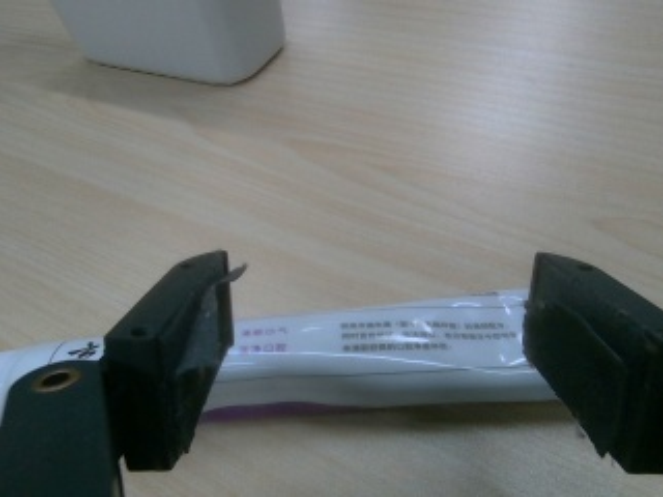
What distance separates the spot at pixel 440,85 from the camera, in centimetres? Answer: 25.5 cm.
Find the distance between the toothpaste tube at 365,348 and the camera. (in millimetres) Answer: 135 mm.
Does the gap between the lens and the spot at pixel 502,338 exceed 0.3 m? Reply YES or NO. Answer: NO.
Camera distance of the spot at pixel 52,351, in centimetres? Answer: 13.8 cm.
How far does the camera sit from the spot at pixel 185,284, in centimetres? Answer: 8.2 cm.
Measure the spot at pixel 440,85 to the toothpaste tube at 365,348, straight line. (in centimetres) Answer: 17.9 cm.
